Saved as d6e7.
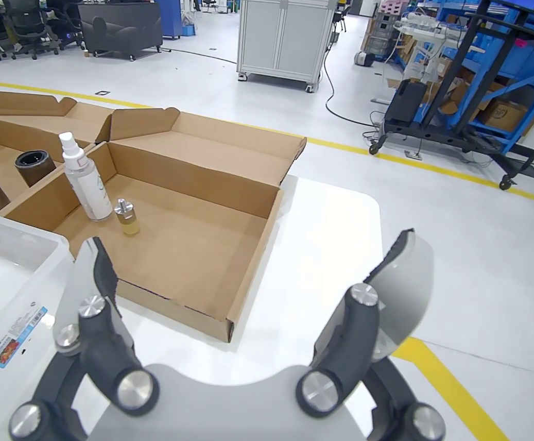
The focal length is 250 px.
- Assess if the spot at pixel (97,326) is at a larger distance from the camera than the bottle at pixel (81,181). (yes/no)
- no
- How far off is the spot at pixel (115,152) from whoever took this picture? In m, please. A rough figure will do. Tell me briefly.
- Somewhere near 0.42 metres.
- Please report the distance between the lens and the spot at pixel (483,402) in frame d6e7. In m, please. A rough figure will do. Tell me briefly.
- 0.79 metres, roughly.
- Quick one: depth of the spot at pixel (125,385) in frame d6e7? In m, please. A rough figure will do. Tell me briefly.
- Depth: 0.05 metres.
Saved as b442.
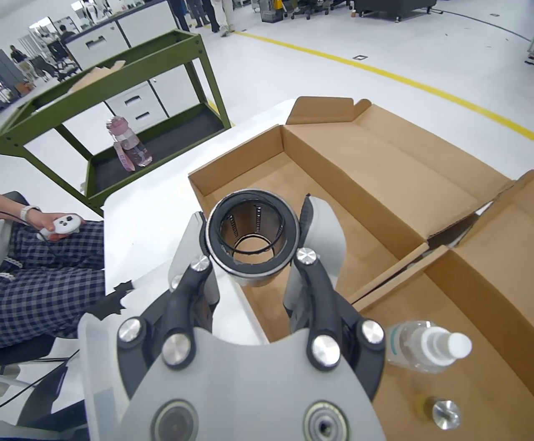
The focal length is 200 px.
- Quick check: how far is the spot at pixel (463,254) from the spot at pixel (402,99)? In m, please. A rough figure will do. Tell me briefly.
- About 1.77 metres, straight-line.
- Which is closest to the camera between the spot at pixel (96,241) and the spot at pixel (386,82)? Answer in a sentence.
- The spot at pixel (96,241) is in front.
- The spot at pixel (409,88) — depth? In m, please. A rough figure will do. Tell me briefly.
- Looks like 1.52 metres.
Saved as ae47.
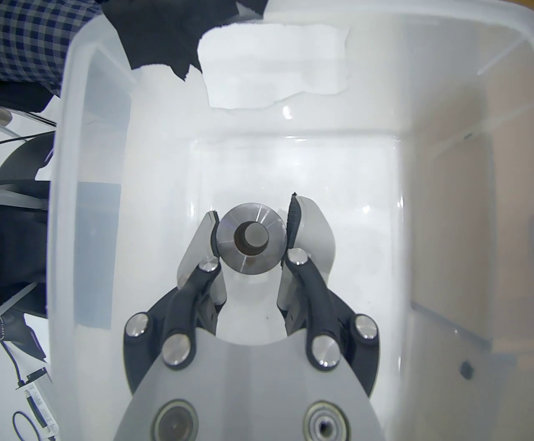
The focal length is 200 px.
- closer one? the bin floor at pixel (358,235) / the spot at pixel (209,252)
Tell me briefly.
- Going with the spot at pixel (209,252).
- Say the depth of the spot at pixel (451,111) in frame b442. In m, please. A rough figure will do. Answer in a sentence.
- The depth is 1.28 metres.
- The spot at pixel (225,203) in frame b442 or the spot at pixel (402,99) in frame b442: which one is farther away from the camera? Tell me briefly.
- The spot at pixel (402,99) in frame b442, I'd say.
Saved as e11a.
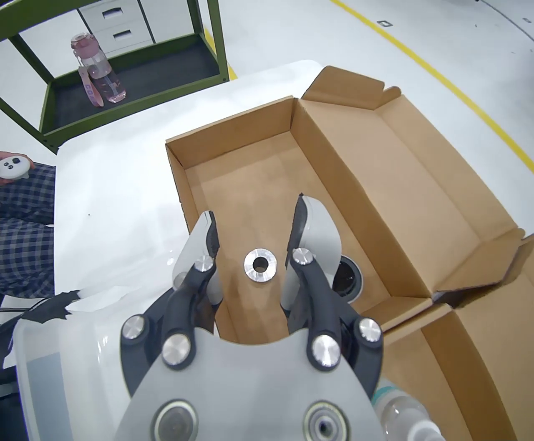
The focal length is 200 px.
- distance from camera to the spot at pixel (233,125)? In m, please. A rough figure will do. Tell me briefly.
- 0.31 metres from the camera.
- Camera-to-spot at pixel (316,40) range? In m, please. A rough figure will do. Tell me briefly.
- Close to 1.55 metres.
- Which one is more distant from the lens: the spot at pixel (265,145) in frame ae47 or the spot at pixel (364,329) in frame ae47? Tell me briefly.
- Probably the spot at pixel (265,145) in frame ae47.
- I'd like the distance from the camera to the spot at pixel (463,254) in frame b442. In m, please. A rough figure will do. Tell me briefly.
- Maybe 0.20 metres.
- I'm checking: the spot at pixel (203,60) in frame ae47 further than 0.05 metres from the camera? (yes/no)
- yes
